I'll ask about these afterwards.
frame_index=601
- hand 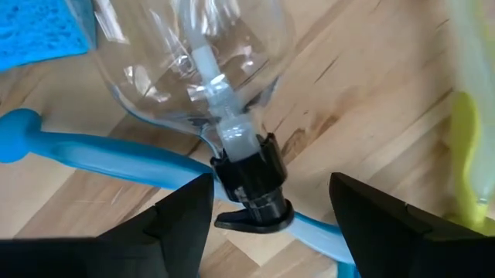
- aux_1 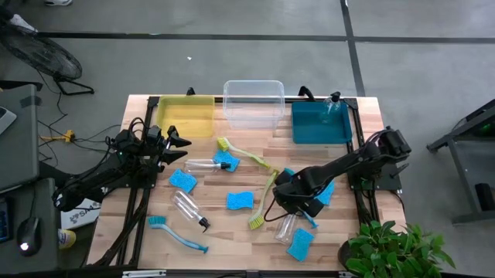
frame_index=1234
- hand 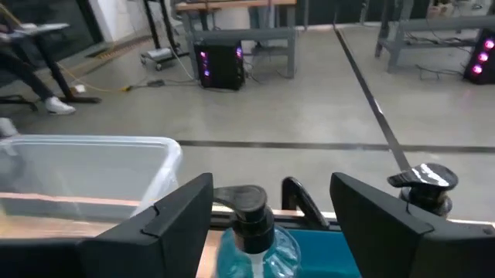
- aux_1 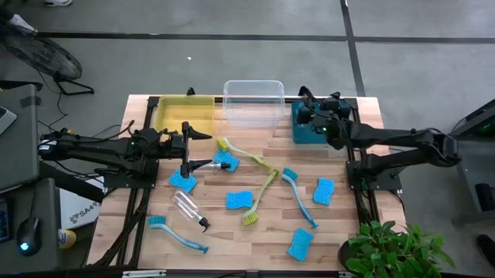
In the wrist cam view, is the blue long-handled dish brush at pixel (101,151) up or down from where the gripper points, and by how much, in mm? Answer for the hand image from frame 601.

In the wrist view, the vertical jog that puts the tool tip in line with the blue long-handled dish brush at pixel (101,151) is 7 millimetres up.

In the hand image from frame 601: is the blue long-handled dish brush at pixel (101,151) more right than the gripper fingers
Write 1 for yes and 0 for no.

0

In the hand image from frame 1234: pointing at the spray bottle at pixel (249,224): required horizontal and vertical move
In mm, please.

To line the gripper up with the spray bottle at pixel (249,224), it should move 13 millimetres to the left and 51 millimetres down.

